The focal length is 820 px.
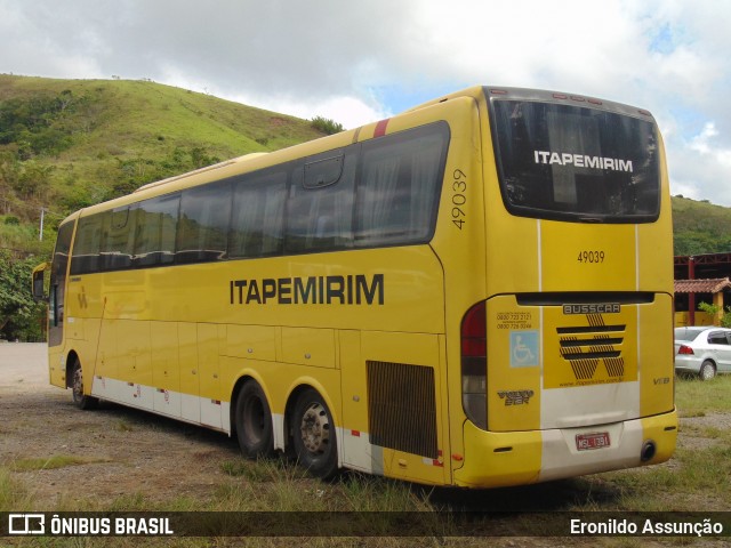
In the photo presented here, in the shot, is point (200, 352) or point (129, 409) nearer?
point (200, 352)

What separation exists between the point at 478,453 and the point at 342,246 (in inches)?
99.8

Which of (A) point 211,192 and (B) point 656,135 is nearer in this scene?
(B) point 656,135

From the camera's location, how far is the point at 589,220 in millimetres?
6918

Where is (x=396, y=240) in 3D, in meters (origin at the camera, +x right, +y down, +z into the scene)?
(0.28, -0.30, 7.17)

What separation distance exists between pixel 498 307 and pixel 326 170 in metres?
2.73

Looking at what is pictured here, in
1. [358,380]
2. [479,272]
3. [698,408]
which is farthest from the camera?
[698,408]

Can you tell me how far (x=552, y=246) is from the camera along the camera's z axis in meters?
6.68

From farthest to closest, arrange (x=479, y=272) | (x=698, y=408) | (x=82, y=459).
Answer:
1. (x=698, y=408)
2. (x=82, y=459)
3. (x=479, y=272)

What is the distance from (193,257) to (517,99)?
5425 mm

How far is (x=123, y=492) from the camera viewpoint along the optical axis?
25.3 feet

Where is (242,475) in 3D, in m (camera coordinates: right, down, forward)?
(-1.28, 2.10, 8.53)

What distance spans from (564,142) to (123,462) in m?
6.01

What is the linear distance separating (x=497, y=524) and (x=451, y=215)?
2.55 meters

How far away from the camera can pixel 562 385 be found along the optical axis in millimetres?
6688

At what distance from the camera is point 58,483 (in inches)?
322

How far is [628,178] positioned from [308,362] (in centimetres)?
358

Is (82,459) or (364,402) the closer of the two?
(364,402)

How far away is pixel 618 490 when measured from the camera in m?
7.83

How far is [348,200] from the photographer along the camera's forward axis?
25.9 ft

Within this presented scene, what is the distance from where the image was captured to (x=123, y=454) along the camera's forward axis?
9.90m

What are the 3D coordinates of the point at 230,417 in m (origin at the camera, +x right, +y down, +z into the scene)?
(-1.65, 1.75, 9.98)

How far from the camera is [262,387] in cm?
923
